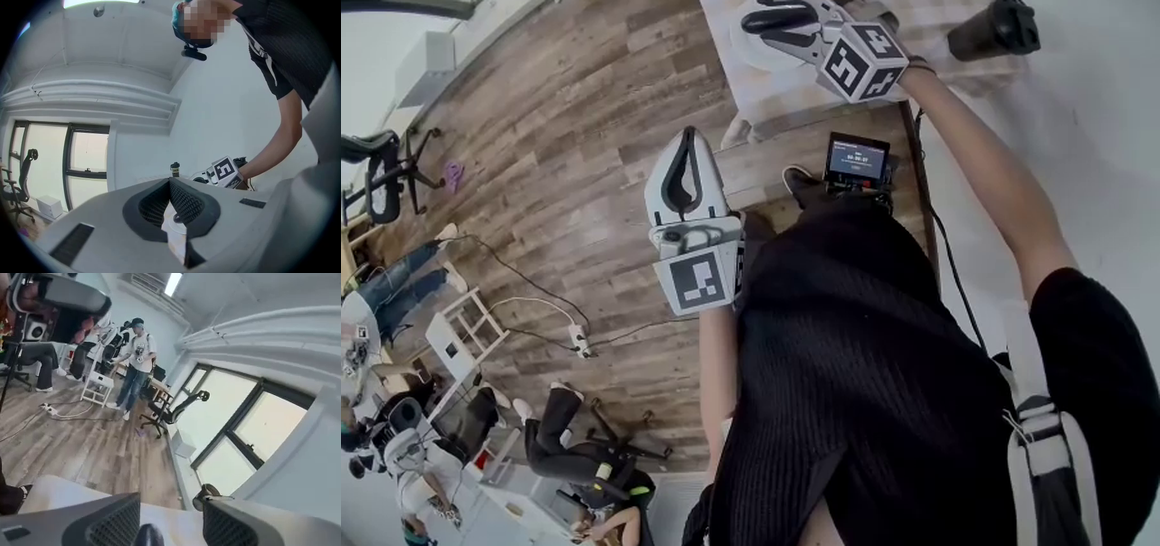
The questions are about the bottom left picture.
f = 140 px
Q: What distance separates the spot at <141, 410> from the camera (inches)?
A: roughly 119.7 inches
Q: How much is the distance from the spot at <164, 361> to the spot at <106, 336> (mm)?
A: roughly 2449 millimetres
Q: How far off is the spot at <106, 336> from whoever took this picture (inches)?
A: roughly 92.8 inches
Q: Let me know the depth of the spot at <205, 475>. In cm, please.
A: roughly 186.2 centimetres
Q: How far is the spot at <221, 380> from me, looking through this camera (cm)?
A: roughly 268.9 centimetres
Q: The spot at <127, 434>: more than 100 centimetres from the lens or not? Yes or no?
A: yes
